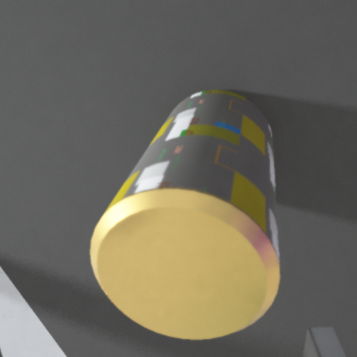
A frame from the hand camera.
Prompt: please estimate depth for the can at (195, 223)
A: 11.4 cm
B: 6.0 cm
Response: A

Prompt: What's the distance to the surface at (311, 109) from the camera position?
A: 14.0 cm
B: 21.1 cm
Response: B

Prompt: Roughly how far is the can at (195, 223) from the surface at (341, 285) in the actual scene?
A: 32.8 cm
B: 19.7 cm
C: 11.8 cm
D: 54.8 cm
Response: B

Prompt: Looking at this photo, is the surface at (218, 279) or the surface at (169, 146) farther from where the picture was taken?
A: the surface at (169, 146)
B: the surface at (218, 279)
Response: A

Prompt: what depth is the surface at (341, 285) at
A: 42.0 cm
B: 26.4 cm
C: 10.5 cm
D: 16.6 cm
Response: B

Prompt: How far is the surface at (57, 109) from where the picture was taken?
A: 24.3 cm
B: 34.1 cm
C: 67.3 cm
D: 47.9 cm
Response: A

